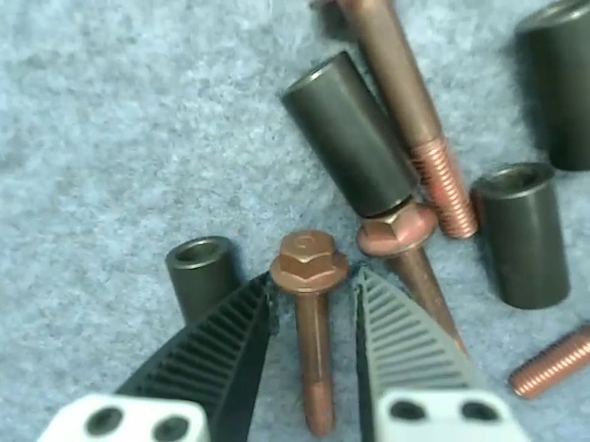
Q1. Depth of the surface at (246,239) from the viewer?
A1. around 11.6 cm

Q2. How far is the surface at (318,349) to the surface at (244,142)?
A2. around 6.2 cm

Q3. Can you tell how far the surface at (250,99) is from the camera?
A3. around 10.1 cm

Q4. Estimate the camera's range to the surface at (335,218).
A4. around 11.3 cm

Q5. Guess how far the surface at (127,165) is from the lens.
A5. around 10.9 cm

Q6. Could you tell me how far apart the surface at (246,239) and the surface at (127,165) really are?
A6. around 3.7 cm

